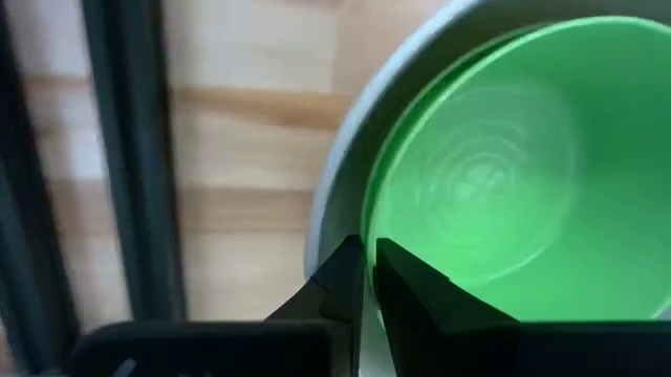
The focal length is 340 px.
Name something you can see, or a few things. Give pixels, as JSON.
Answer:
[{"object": "whitish bowl", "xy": [341, 179]}]

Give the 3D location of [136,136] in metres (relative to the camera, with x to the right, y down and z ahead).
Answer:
(-0.080, -0.021, 0.134)

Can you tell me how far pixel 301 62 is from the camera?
5.76 inches

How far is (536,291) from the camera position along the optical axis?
151 mm

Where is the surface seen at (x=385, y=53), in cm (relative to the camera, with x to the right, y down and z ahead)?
(2.0, -6.0, 14.9)

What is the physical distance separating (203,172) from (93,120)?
0.05 metres

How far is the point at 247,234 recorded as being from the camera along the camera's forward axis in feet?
0.56

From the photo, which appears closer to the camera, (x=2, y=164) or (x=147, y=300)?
(x=2, y=164)

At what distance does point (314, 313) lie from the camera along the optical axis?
6.0 cm

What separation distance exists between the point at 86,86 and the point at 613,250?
0.23 metres

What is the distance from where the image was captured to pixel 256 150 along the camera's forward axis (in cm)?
15.7

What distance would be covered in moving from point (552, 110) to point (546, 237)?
59mm

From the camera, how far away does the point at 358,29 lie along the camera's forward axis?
0.14 m

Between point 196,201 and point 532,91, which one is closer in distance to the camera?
point 532,91

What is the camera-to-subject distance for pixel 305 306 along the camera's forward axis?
0.207 ft

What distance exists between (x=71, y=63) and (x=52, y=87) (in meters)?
0.01

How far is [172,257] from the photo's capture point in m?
0.16
